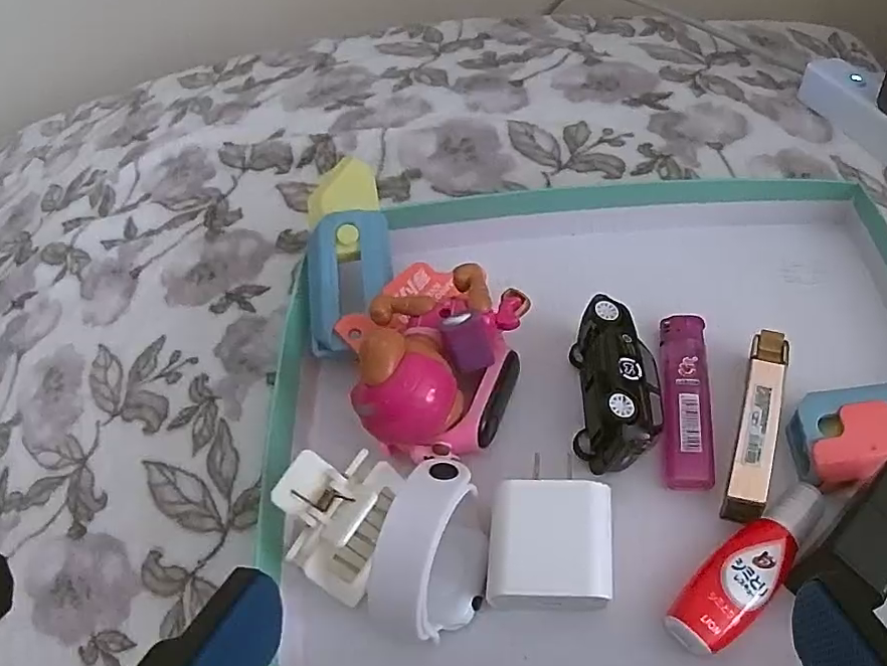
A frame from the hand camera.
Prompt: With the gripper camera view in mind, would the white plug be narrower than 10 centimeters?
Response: yes

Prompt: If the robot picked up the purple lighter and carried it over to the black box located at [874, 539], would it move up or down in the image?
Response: down

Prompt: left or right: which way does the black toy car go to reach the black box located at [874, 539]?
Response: right

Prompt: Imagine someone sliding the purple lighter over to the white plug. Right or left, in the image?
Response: left

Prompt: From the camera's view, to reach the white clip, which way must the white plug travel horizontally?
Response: left

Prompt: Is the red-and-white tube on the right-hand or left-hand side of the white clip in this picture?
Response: right

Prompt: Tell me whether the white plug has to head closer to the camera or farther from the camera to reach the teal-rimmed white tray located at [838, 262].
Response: farther

